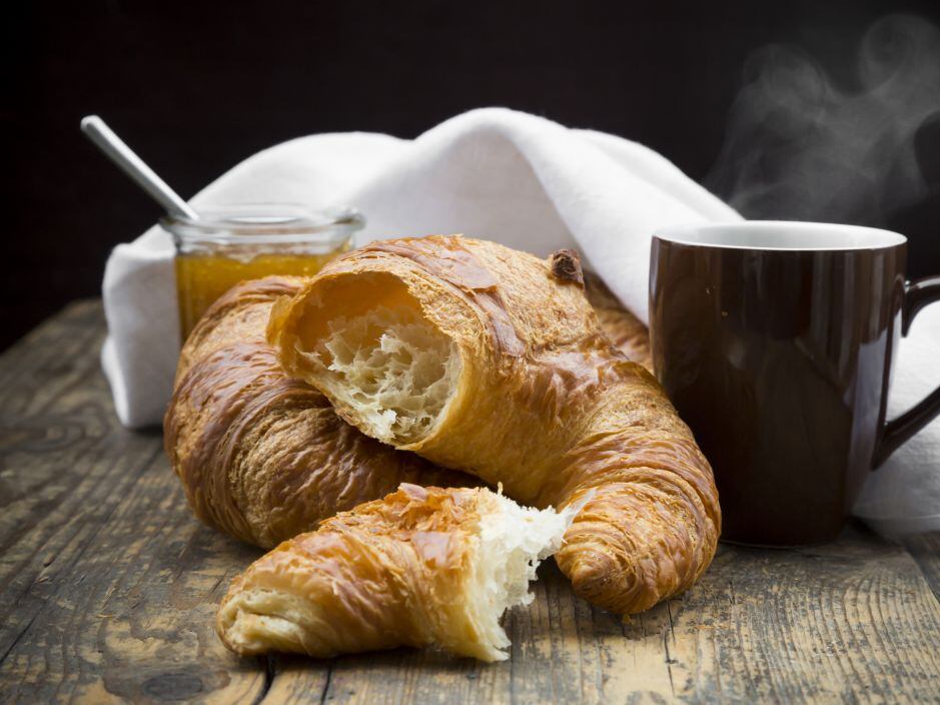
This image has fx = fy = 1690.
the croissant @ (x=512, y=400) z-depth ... 0.508 m
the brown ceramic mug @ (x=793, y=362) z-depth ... 0.521 m
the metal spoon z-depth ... 0.637 m
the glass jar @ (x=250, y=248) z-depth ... 0.638 m
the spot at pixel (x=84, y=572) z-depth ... 0.518 m
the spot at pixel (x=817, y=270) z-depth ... 0.514 m
